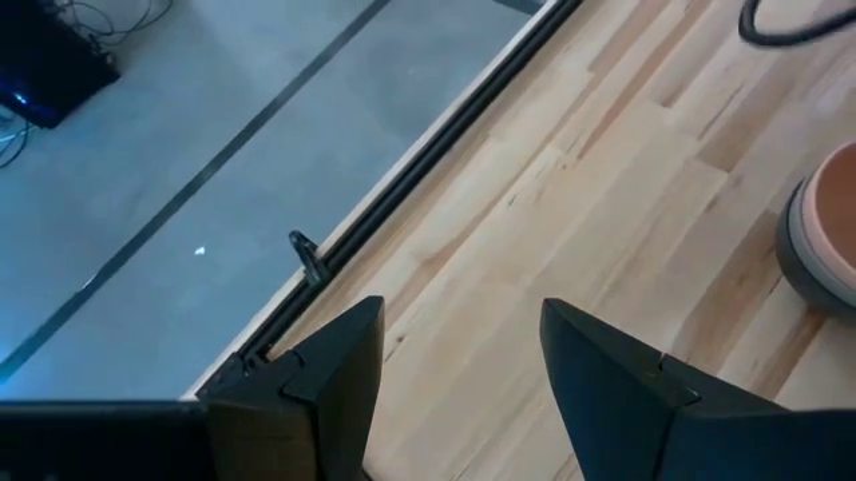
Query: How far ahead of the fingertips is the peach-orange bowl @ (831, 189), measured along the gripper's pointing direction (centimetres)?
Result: That'd be 24.2 cm.
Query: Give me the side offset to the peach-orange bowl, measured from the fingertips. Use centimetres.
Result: Should be 30.9 cm right.
